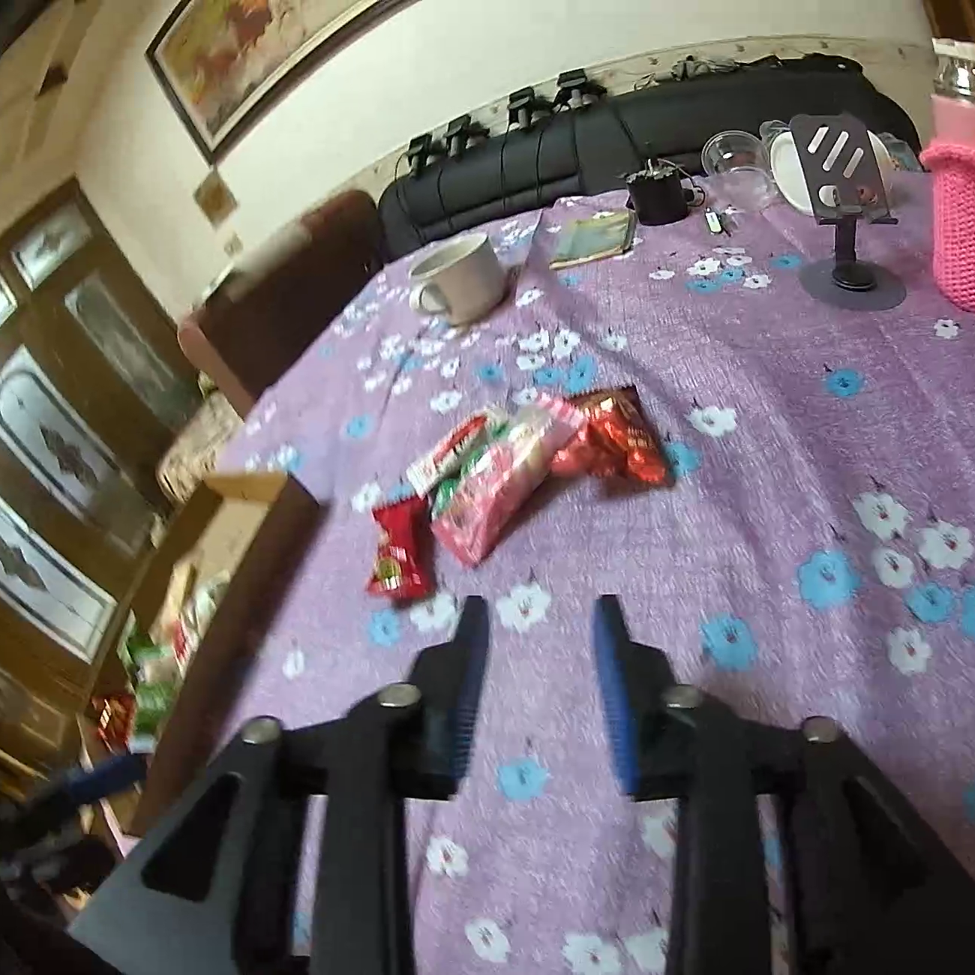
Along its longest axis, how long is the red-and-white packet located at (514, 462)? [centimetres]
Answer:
9
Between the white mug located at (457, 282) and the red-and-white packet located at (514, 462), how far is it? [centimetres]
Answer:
24
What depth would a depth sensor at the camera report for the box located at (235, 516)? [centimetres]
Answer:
36
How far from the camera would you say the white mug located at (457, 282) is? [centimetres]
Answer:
37
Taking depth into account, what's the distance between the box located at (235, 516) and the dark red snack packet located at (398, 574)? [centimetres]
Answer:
25
